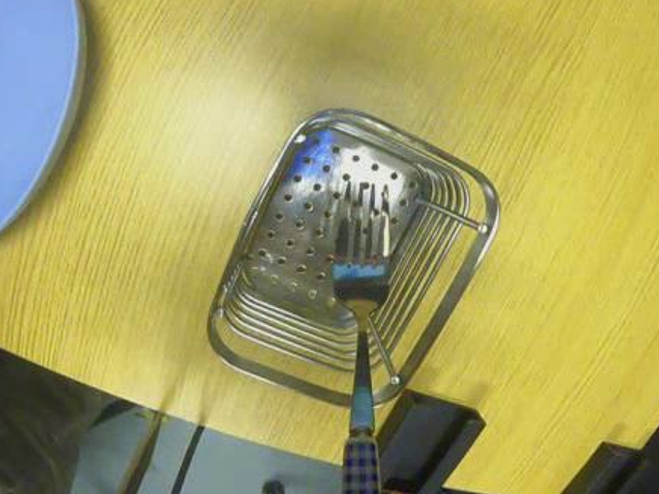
Question: camera to pixel [239, 132] distance pls
1. 247 mm 2. 63 mm 3. 99 mm 4. 157 mm
Answer: 1

Question: distance from pixel [289, 121] to pixel [209, 328]?
1. 130 mm 2. 85 mm 3. 198 mm
Answer: 1

Question: Pixel [612, 80] — depth?
1. 256 mm 2. 413 mm
Answer: 1

Question: Please report the distance between the lens and pixel [289, 121].
1. 135 mm 2. 248 mm
Answer: 2

Question: Along the viewing direction, how far away is pixel [109, 248]?
1. 252 mm 2. 495 mm
Answer: 1

